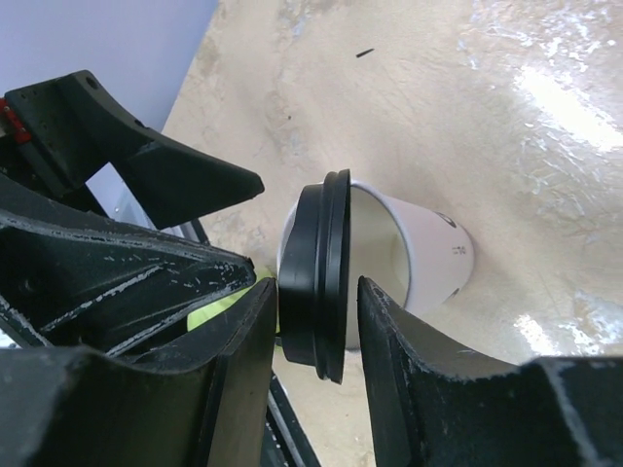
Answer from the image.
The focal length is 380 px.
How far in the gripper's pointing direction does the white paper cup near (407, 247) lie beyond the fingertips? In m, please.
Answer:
0.022
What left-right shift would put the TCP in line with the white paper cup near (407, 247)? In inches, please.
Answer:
right 1.6
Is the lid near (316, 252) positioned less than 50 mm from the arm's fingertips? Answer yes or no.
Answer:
yes
